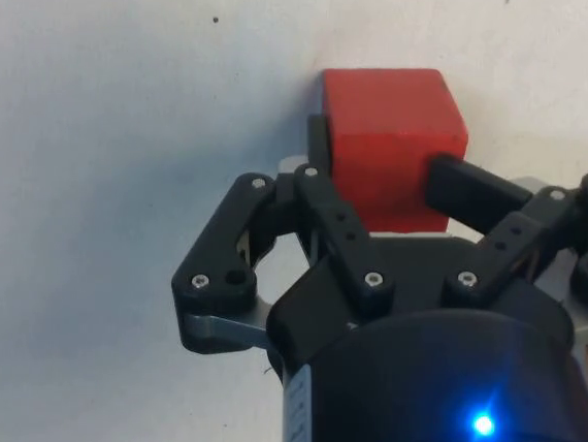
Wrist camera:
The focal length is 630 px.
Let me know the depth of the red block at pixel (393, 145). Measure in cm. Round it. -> The red block at pixel (393, 145) sits about 22 cm away.
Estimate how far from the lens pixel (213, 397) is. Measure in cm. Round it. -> Roughly 41 cm.
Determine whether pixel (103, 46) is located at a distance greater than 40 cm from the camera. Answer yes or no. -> No
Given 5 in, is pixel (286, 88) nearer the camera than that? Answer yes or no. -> No
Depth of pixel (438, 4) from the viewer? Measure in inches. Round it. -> It's about 10 in away.
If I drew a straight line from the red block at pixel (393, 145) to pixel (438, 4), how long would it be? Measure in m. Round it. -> Looks like 0.07 m.
